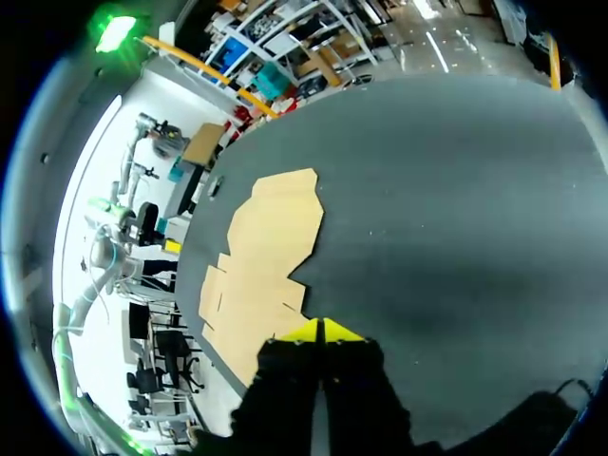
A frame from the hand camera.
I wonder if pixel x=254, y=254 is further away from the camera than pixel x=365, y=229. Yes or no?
yes

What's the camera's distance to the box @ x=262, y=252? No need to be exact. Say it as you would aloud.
three hundred thirty-eight millimetres

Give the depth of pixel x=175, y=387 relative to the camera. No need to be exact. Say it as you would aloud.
one thousand four hundred ninety-one millimetres

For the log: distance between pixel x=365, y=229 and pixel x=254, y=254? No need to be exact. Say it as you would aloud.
two hundred fourteen millimetres

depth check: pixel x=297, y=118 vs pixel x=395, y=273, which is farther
pixel x=297, y=118

